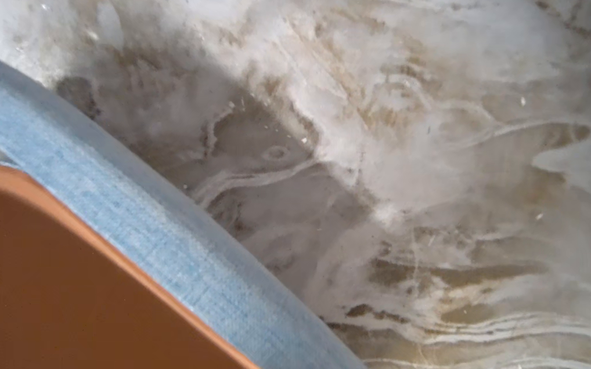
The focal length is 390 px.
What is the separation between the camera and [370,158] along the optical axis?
5.37 inches

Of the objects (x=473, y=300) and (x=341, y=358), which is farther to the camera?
(x=473, y=300)

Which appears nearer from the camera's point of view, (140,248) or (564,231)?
(140,248)

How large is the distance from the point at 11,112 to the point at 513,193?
14.8cm

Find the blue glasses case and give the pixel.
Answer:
[65, 293]

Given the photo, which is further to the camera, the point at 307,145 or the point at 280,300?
the point at 307,145

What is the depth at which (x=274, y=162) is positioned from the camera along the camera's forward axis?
0.14 meters

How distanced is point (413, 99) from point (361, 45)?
2.4cm

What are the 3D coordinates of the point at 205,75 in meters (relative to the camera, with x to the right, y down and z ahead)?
(-0.029, -0.033, 0.132)

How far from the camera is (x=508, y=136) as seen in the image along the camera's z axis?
0.13 m

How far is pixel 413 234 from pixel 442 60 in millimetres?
57

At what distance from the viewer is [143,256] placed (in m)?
0.09

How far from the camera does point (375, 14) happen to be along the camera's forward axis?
12.6cm

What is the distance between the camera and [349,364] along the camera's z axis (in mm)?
104

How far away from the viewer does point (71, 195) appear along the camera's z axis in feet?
0.28

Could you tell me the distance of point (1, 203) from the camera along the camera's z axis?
128 mm

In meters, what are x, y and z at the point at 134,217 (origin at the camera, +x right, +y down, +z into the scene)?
(-0.035, 0.007, 0.087)

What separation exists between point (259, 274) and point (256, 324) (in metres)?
0.01
